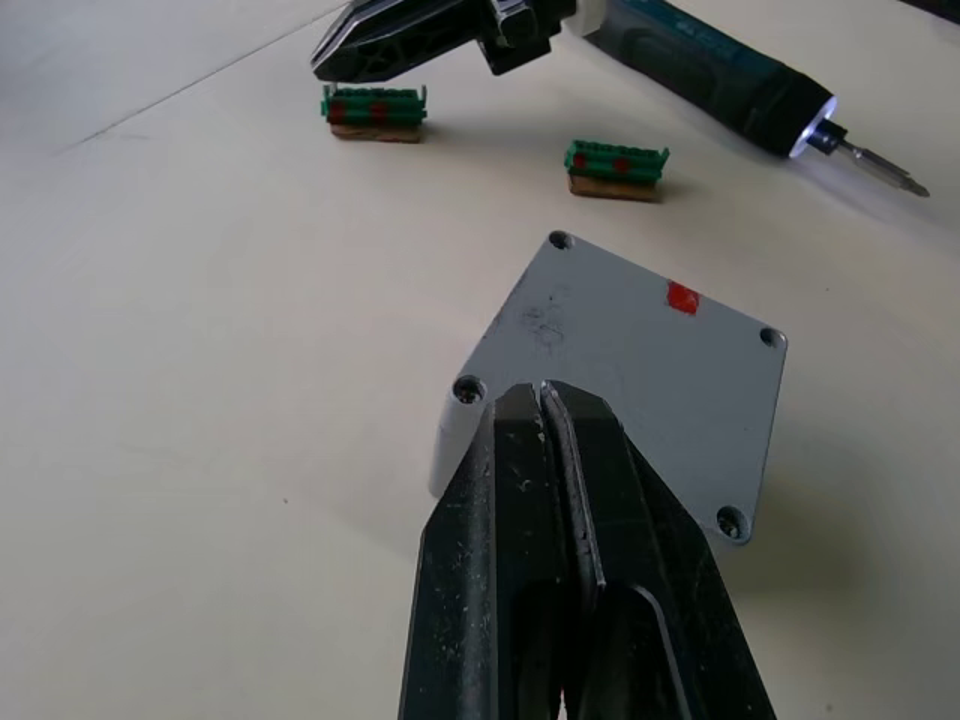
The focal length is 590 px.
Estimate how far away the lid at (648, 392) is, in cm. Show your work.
Actual span ≈ 8.2 cm
Endpoints: (469, 358), (772, 416)
Span in pixels = √((772 − 469)² + (416 − 358)²) = 309 px
Distance from the camera = focal length × actual span / span in pixels = 590 × 8.2 / 309 = 15.7 cm
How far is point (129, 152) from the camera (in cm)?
25.1
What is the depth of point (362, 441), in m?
0.194
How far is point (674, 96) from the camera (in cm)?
34.7
